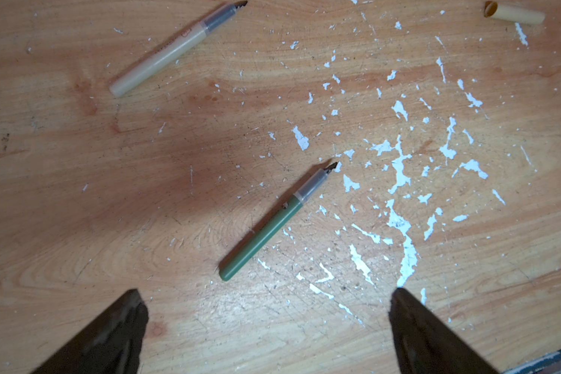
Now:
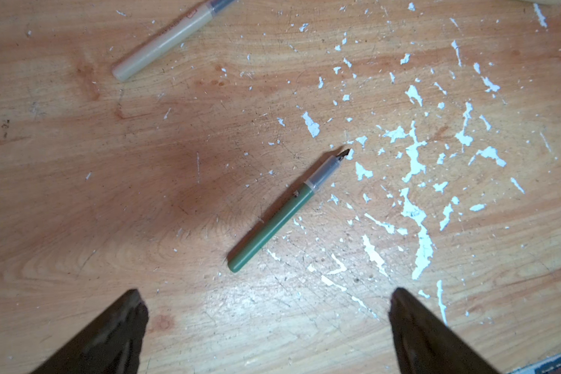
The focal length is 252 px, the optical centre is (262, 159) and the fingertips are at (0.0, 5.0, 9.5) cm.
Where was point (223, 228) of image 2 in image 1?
[215, 238]
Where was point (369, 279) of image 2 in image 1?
[356, 287]
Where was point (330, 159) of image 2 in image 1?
[319, 171]
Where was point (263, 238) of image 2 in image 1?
[254, 248]
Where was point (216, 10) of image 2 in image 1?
[210, 29]
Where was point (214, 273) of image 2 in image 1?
[206, 282]
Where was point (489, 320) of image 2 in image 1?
[470, 327]
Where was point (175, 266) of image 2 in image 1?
[169, 274]
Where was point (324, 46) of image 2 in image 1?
[314, 63]
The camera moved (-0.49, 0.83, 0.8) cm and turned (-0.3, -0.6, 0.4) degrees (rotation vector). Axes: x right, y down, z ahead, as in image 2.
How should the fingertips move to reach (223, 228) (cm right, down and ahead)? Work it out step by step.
In image 1: (215, 238)
Lens distortion: small
Corrected for the turn = (215, 238) rotated by (0.3, 0.6, -0.4) degrees = (218, 237)
Disparity in y = 237 - 228 = 9 px, too small to triangulate
Depth ≈ 18.7 cm
Right of the camera ≈ -2.9 cm
Down from the camera ≈ 4.8 cm
Offset = (right, down, depth) - fingertips = (-2.9, 4.8, 18.7) - (0.0, 5.0, 9.5) = (-2.9, -0.2, 9.2) cm
Is that point where the fingertips would close? no
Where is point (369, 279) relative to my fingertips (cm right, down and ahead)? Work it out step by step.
In image 1: (356, 287)
Lens distortion: small
Corrected for the turn = (356, 287) rotated by (0.3, 0.6, -0.4) degrees = (360, 285)
Disparity in x = 360 - 369 = -9 px, too small to triangulate
Depth ≈ 20.3 cm
Right of the camera ≈ 8.7 cm
Down from the camera ≈ 9.0 cm
Offset = (right, down, depth) - fingertips = (8.7, 9.0, 20.3) - (0.0, 5.0, 9.5) = (8.7, 4.0, 10.8) cm
Is that point where the fingertips would close? no
